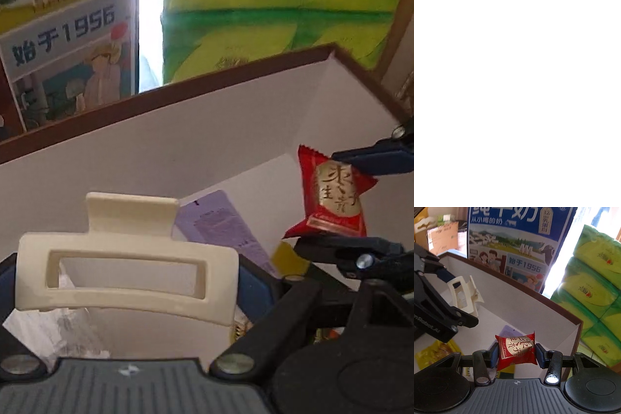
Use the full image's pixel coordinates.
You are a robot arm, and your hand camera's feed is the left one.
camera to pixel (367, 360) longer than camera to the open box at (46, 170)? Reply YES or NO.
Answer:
NO
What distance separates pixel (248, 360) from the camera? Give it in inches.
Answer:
2.6 in
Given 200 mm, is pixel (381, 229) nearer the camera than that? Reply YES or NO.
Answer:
NO
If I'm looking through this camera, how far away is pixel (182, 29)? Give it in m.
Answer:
0.272 m
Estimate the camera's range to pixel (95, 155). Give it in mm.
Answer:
177 mm
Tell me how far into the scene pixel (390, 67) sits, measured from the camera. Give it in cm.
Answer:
79.6 cm
